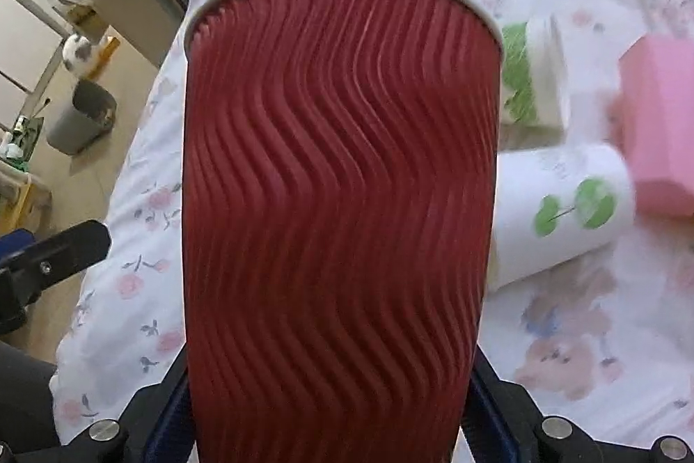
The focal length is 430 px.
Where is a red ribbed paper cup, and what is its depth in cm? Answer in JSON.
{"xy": [341, 99], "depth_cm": 6.8}
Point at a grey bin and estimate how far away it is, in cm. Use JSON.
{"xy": [90, 115], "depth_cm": 131.4}
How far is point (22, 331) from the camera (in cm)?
121.6
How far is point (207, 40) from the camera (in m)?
0.08
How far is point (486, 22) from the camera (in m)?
0.08
